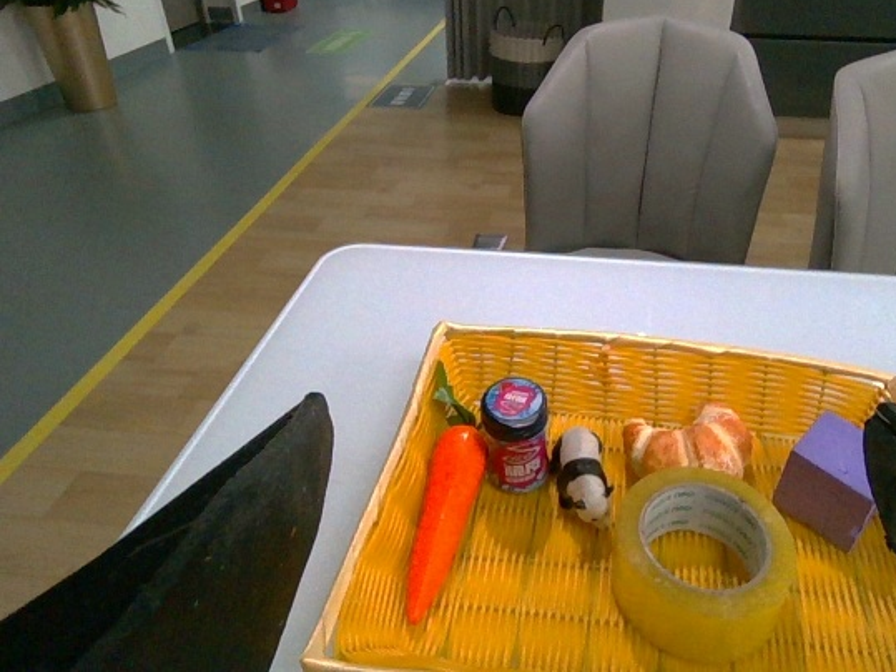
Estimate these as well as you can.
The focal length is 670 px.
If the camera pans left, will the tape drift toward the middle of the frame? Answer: no
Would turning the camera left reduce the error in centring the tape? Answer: no
